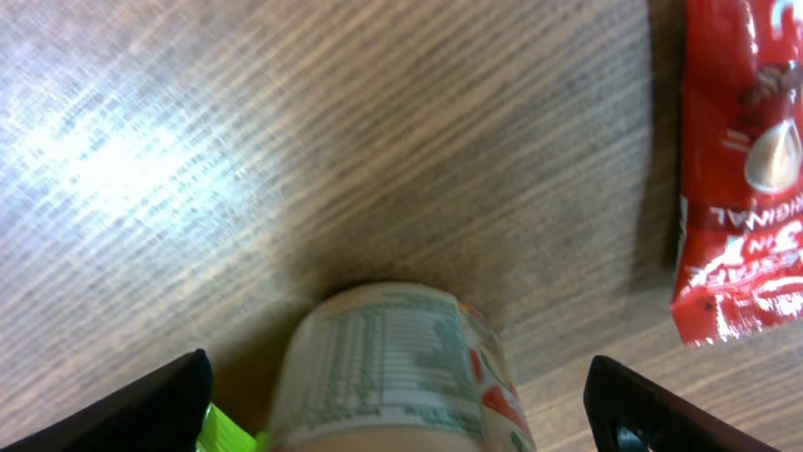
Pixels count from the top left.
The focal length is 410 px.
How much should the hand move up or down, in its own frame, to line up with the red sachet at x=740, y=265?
20 mm up

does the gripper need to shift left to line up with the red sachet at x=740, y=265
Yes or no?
No

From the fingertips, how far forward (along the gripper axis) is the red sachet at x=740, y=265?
~15 mm

